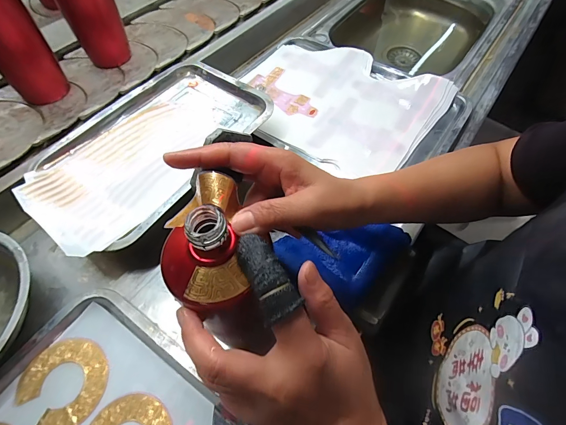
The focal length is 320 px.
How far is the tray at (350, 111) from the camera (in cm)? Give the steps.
Opposite edges: (243, 77), (424, 139)
Physical span ~ 32.7 cm
Apparent span = sqrt((424 - 243)**2 + (139 - 77)**2) = 191 px
Distance from the camera = focal length * physical span / apparent span = 320 * 32.7 / 191 = 54.8 cm
